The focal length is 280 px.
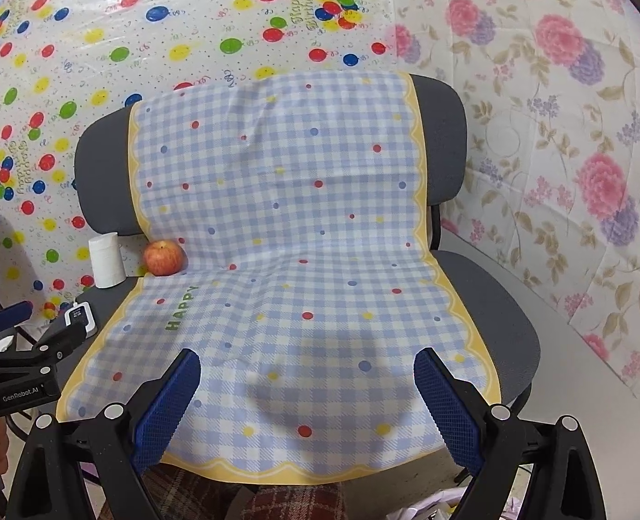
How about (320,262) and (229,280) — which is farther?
(320,262)

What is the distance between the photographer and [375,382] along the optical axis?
29.2 centimetres

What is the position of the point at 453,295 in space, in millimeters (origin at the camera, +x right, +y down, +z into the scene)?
(213, 54, 413)

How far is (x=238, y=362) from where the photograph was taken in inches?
12.01

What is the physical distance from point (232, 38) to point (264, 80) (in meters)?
0.222

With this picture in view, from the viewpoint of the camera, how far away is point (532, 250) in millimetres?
475

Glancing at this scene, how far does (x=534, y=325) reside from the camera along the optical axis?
0.492 meters

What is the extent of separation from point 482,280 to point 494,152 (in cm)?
30.1

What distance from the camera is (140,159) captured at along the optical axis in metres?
0.447

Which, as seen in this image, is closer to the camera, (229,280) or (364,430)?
(364,430)

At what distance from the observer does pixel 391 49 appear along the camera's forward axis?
64.5cm

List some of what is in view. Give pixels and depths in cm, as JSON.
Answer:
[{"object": "grey chair", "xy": [500, 320], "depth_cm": 35.1}, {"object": "blue checked cloth", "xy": [292, 256], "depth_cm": 54.1}, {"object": "red apple", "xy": [164, 258], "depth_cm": 48.6}, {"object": "white paper roll", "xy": [106, 259], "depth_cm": 45.1}, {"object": "plaid rug", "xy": [284, 517], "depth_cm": 23.7}]

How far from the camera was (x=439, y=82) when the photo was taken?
1.513ft

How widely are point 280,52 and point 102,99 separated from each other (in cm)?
45.0

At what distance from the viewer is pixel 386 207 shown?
53.5 centimetres

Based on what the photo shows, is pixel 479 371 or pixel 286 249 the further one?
pixel 286 249

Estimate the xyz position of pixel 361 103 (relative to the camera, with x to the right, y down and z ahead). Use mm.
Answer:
(80, -294, 468)

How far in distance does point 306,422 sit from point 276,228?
0.364 metres
